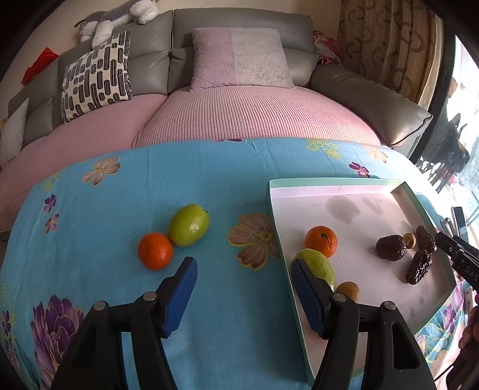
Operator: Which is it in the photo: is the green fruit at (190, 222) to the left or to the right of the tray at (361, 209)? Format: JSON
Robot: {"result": "left"}
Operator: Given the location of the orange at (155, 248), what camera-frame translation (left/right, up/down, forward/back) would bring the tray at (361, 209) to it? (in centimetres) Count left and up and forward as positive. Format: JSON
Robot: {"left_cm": 26.7, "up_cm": -3.9, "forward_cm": -7.6}
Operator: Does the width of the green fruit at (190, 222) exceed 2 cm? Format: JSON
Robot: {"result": true}
